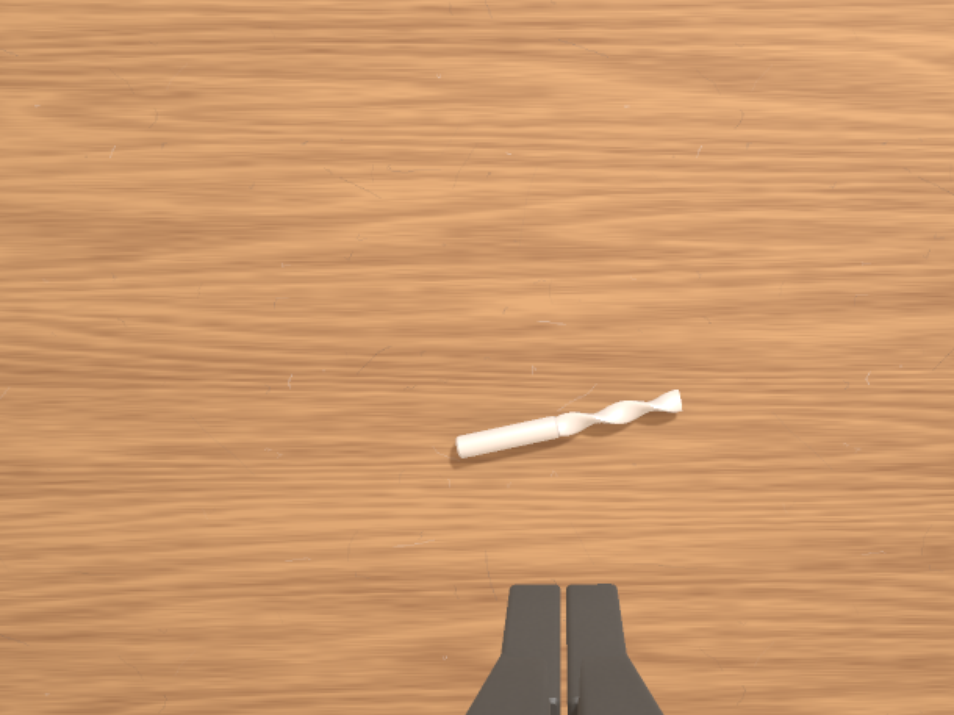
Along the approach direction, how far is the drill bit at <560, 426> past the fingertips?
8 centimeters

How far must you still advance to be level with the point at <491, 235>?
10 centimeters

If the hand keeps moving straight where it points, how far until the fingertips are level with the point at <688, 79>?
11 centimeters

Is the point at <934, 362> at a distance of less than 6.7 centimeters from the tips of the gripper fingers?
no

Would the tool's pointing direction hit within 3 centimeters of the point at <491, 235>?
no

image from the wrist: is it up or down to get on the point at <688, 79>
up

